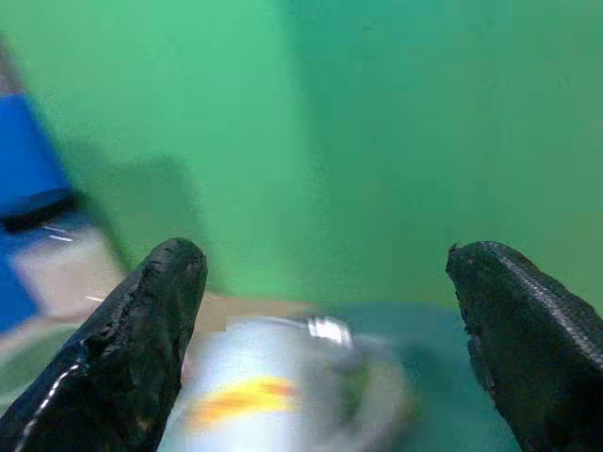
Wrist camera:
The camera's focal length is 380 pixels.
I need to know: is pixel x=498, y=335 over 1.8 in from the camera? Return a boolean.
true

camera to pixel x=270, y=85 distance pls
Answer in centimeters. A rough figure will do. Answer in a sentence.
The range from the camera to pixel x=270, y=85 is 31 cm.

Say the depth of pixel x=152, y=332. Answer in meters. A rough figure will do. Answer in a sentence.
The camera is separated from pixel x=152, y=332 by 0.07 m.

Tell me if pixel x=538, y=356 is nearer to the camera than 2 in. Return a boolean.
false

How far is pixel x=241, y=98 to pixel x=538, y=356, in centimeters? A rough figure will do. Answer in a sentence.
The distance from pixel x=241, y=98 to pixel x=538, y=356 is 31 cm.

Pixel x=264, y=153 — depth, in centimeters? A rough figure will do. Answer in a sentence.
Pixel x=264, y=153 has a depth from the camera of 34 cm.

